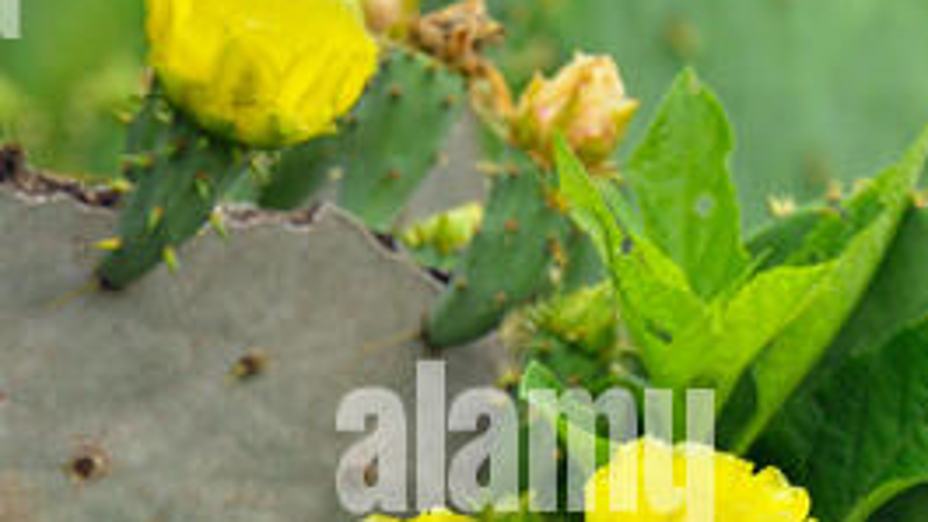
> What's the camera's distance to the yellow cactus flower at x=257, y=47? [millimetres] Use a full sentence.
In camera coordinates, the yellow cactus flower at x=257, y=47 has a depth of 914 millimetres.
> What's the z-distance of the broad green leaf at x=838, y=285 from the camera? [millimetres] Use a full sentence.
The range from the camera to the broad green leaf at x=838, y=285 is 989 millimetres.
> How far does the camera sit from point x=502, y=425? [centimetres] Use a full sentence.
The distance between the lens and point x=502, y=425 is 100.3 centimetres.
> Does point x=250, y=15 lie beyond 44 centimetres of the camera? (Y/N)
Y
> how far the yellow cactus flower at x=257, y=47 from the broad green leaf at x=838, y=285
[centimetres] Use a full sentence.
The yellow cactus flower at x=257, y=47 and the broad green leaf at x=838, y=285 are 19.8 centimetres apart.
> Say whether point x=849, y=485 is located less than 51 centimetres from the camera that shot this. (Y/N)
N
